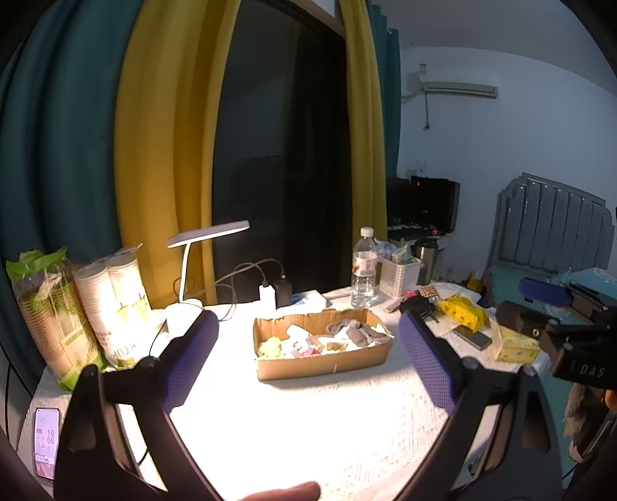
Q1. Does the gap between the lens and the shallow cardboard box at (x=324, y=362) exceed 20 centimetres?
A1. Yes.

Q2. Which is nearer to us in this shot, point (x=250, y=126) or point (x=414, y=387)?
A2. point (x=414, y=387)

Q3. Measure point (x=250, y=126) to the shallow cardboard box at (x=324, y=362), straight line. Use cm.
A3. 90.6

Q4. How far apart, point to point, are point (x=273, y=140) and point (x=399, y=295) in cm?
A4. 81.7

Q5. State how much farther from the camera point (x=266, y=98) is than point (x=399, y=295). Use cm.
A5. 21.6

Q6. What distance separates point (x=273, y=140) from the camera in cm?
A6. 96.9

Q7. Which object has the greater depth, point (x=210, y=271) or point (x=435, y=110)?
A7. point (x=435, y=110)

